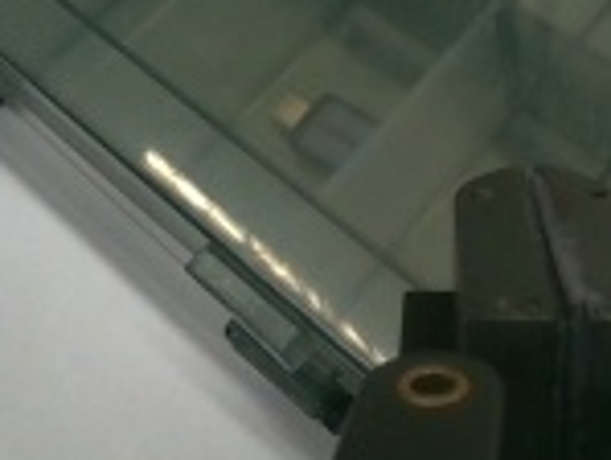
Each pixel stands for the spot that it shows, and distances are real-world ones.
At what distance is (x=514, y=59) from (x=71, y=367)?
11.1 cm

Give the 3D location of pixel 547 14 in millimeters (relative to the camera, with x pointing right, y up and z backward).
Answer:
(44, 39, -156)

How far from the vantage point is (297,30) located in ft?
0.666

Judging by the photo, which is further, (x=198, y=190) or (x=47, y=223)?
(x=47, y=223)

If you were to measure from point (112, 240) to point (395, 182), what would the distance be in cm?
7.2

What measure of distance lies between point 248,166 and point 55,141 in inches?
3.31

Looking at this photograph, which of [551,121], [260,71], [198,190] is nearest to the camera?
[198,190]

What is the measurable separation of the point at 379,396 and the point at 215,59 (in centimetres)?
13.0

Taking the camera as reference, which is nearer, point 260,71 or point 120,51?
point 120,51

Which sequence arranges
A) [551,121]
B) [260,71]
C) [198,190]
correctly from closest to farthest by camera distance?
[198,190]
[551,121]
[260,71]

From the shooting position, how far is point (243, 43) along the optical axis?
0.631 feet

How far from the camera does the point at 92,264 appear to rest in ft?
0.670

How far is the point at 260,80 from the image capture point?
8.05 inches

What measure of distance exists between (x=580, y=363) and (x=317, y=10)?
14.4 cm

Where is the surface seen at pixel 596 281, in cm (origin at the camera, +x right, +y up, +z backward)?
(2.7, -0.5, -8.0)

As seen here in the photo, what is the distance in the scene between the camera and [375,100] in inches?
7.94

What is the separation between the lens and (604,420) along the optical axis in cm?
7.6

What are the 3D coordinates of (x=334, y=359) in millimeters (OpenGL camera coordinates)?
(5, -20, -141)

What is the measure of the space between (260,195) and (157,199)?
21 millimetres

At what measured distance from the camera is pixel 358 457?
0.065m

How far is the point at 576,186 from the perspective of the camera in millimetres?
108

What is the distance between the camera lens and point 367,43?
0.679ft

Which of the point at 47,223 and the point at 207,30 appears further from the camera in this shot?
the point at 47,223
